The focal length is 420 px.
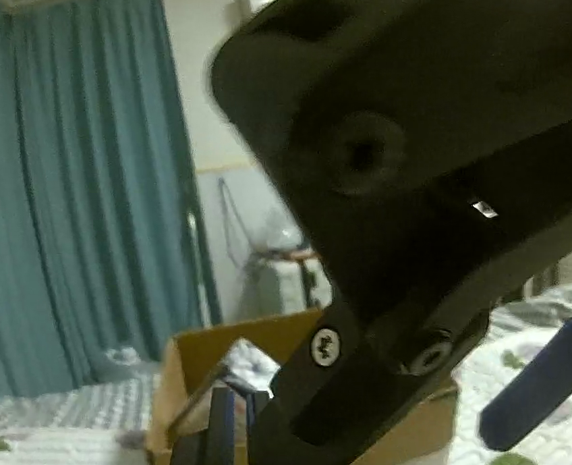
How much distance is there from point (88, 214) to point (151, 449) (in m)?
2.099

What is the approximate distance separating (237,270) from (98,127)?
3.646 feet

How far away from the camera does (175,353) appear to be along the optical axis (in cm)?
37.9

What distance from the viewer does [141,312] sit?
2135 millimetres

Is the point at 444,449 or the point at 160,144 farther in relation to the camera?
the point at 160,144

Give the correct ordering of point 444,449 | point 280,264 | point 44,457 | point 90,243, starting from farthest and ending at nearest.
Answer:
1. point 90,243
2. point 280,264
3. point 44,457
4. point 444,449

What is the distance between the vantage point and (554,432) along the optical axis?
0.986 feet

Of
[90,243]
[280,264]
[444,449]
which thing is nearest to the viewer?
[444,449]

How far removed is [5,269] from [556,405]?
1849 millimetres

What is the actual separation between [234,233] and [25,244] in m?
1.095

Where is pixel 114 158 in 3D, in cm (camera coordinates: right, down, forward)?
(-91.6, -42.7, 211.0)

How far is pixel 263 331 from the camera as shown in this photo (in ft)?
1.335

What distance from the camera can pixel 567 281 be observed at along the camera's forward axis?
2.297m

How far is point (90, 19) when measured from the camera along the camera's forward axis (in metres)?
2.068

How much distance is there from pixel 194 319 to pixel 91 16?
6.324ft

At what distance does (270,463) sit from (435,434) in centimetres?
22.7

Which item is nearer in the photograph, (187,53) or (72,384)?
(72,384)

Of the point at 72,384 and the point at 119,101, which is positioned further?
the point at 119,101

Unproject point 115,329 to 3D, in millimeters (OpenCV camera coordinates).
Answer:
(-929, 517, 2087)

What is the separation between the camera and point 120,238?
2114mm

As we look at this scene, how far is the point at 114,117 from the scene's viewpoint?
2103 mm

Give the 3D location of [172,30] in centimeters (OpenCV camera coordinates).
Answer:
(-61.5, -120.8, 217.3)

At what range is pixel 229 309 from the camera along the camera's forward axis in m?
2.217
